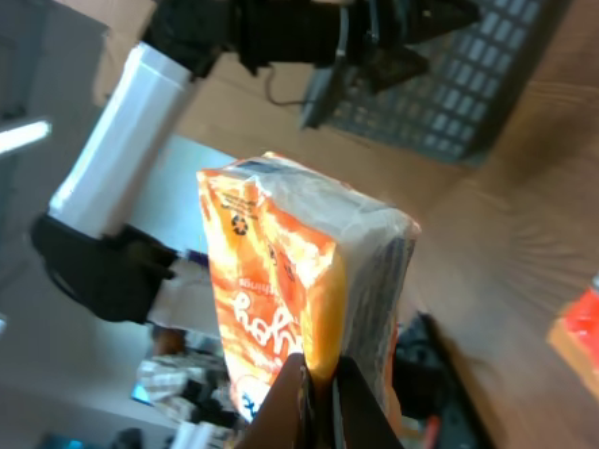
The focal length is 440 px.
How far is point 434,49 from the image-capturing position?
56.5cm

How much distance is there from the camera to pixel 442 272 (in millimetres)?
648

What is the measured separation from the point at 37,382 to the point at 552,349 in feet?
14.897

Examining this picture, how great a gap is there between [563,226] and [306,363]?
1.470ft

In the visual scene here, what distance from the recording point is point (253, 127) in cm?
95.6

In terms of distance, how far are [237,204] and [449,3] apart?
0.352 m

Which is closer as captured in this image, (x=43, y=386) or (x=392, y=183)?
(x=392, y=183)

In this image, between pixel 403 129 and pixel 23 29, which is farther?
pixel 23 29

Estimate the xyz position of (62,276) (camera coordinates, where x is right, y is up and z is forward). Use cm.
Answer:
(-21.7, -4.8, 41.7)

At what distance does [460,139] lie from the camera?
62.8 centimetres

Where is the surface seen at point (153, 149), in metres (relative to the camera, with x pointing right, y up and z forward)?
(-0.134, 0.069, 0.412)

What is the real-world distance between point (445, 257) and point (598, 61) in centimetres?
32.2

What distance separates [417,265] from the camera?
74.0 cm

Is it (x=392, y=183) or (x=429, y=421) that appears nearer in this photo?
(x=429, y=421)

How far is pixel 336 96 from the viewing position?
56.6 centimetres

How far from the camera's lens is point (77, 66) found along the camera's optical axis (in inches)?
127.11

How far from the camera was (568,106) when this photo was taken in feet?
1.654
